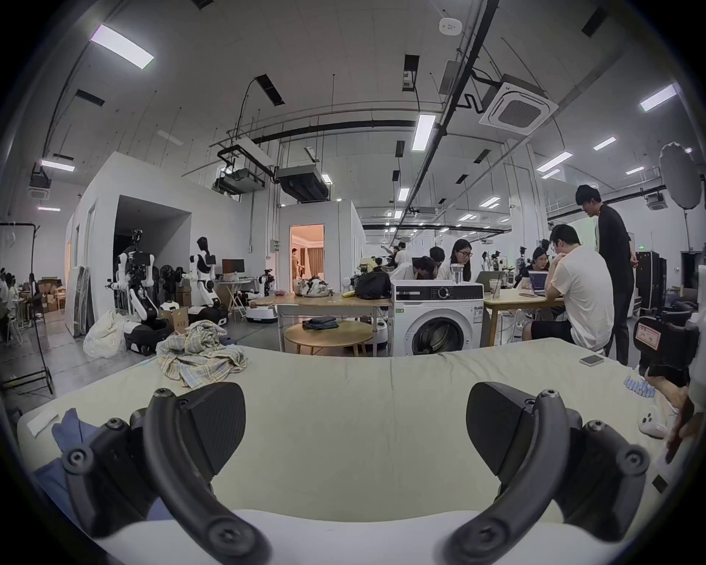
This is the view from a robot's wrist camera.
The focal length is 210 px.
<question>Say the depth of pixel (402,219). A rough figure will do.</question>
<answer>8.0 metres, roughly.</answer>
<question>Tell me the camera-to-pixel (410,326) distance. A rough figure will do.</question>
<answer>It's 1.2 metres away.</answer>
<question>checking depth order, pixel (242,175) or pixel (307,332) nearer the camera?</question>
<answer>pixel (307,332)</answer>
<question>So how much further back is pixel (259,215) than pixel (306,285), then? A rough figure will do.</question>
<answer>It's 4.0 metres farther away.</answer>
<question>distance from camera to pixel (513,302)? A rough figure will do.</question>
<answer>Looks like 1.1 metres.</answer>
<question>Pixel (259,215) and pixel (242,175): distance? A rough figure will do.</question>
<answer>Approximately 1.4 metres.</answer>
